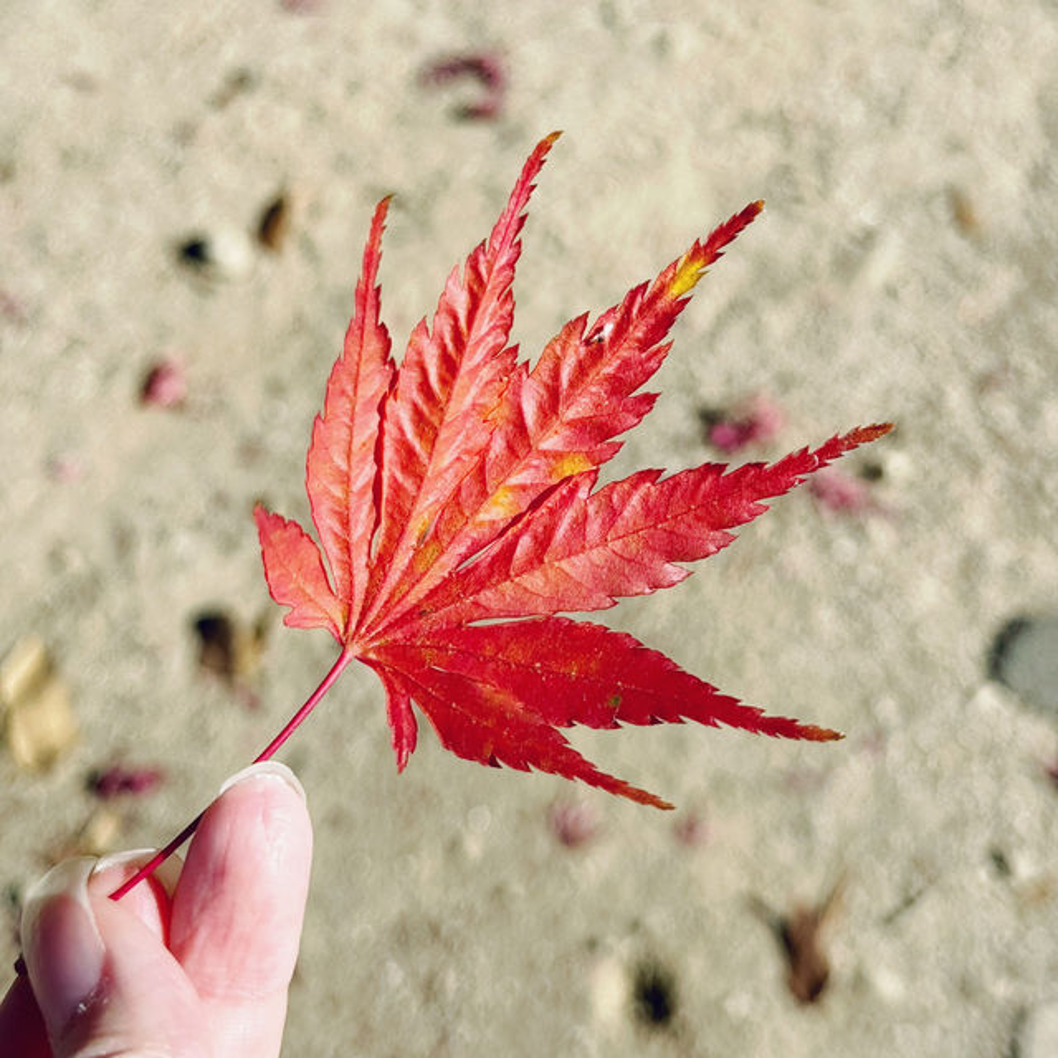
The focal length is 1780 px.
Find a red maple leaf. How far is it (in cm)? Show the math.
Location: (509, 518)
Edges: (470, 756), (556, 134)
Apparent span = sqrt((556 - 470)^2 + (756 - 134)^2) = 628 px
True span ≈ 6.3 cm
Depth = focal length * true span / apparent span = 1780 * 6.3 / 628 = 17.9 cm
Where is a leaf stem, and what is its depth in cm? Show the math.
Location: (260, 756)
Edges: (118, 898), (349, 653)
Apparent span = sqrt((349 - 118)^2 + (898 - 653)^2) = 337 px
True span ≈ 3.4 cm
Depth = focal length * true span / apparent span = 1780 * 3.4 / 337 = 18.0 cm
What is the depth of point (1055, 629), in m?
0.278
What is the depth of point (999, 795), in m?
0.265
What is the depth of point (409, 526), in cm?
18.2
